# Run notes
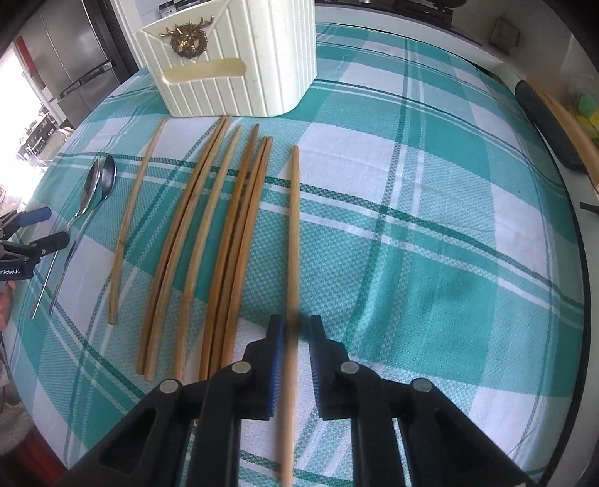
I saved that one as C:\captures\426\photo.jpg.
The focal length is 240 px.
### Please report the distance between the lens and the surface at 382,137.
0.185 m

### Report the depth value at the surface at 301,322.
0.125 m

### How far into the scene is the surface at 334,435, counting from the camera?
0.095 m

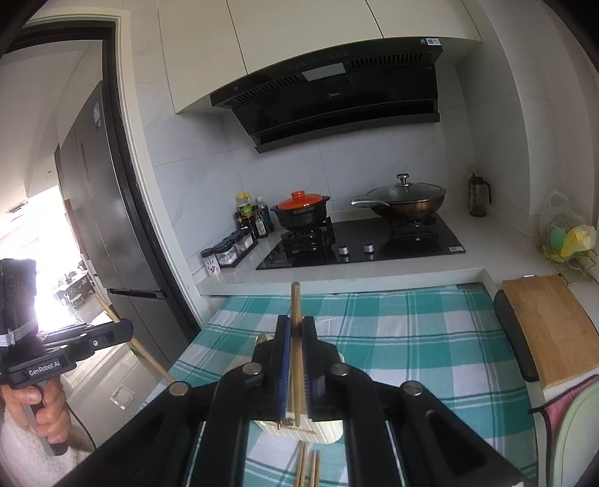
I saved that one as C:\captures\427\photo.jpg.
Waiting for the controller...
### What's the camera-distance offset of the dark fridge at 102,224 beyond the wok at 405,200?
0.201 m

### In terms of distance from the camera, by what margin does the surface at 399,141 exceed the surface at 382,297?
0.340 m

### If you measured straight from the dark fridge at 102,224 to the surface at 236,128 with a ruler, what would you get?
0.890 m

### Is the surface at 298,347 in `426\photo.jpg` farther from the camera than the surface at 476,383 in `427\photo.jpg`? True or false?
false

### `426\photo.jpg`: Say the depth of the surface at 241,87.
0.173 m

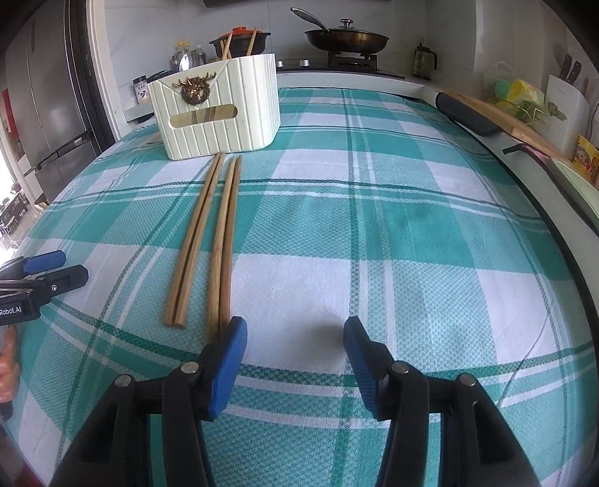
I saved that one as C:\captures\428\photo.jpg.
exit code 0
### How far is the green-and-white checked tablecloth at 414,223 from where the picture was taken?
0.178 m

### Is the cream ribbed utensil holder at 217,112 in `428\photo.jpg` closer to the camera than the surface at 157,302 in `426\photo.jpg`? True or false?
false

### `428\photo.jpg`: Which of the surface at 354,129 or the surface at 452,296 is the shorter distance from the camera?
the surface at 452,296

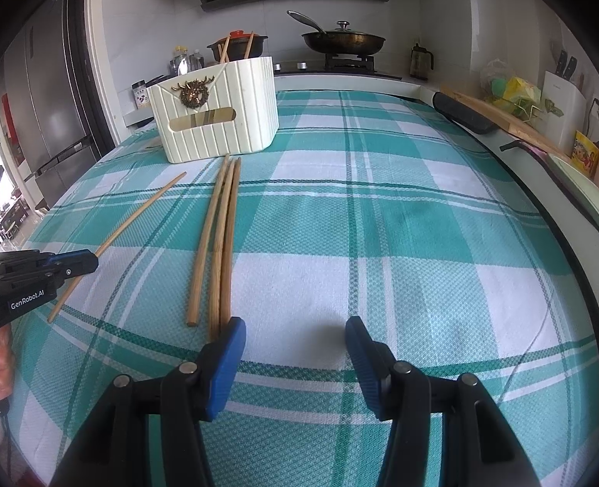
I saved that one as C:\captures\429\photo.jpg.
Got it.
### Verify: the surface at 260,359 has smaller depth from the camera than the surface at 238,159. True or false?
true

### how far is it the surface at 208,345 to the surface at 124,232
0.186 m

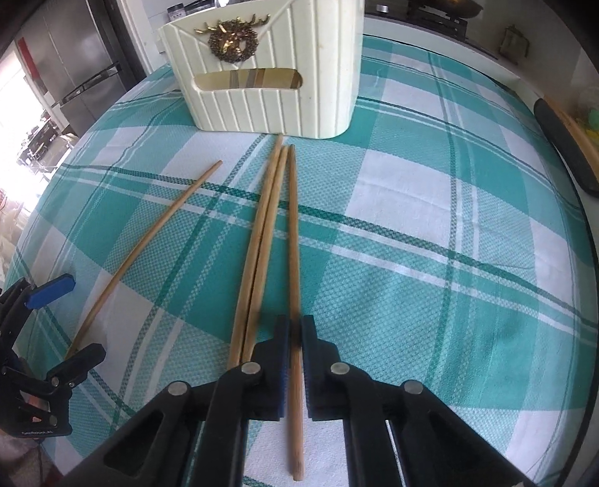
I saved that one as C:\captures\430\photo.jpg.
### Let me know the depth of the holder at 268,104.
0.167 m

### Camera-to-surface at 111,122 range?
0.275 m

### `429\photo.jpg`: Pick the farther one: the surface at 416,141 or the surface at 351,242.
the surface at 416,141

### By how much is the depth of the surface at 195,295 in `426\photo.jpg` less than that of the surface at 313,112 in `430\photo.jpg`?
0.031 m

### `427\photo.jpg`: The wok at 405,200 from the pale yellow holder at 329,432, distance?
0.677 m

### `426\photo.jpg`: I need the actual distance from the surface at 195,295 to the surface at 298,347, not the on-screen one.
0.070 m

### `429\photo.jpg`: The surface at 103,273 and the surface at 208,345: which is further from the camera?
the surface at 103,273

